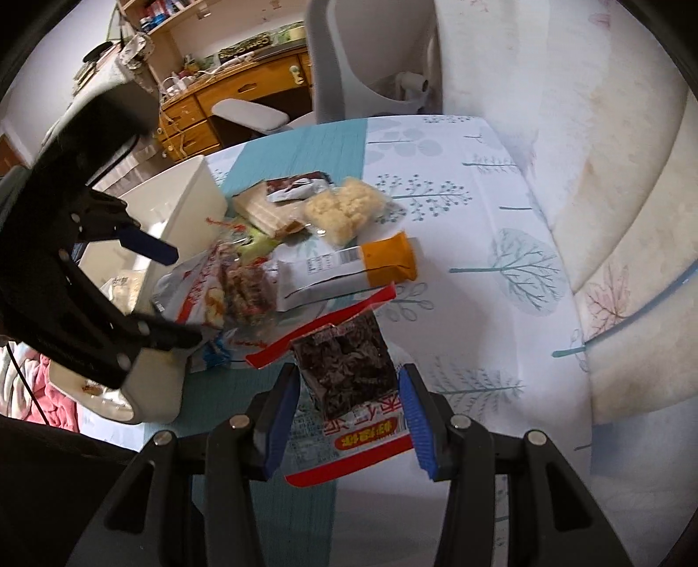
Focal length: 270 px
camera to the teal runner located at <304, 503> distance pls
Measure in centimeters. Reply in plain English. In this image, the depth of the teal runner located at <304, 503> is roughly 16.0 centimetres.
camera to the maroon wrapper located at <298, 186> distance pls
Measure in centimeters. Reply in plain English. In this image, the depth of the maroon wrapper located at <298, 186> is roughly 30.1 centimetres.
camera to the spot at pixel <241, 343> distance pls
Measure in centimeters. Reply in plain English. In this image, the depth of the spot at pixel <241, 343> is roughly 23.2 centimetres.
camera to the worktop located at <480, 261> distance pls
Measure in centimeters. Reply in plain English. In this image, the depth of the worktop located at <480, 261> is roughly 23.7 centimetres.
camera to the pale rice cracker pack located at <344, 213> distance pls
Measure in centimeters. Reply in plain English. In this image, the depth of the pale rice cracker pack located at <344, 213> is roughly 25.5 centimetres.
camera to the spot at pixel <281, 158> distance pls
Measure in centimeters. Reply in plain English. In this image, the depth of the spot at pixel <281, 158> is roughly 38.2 centimetres.
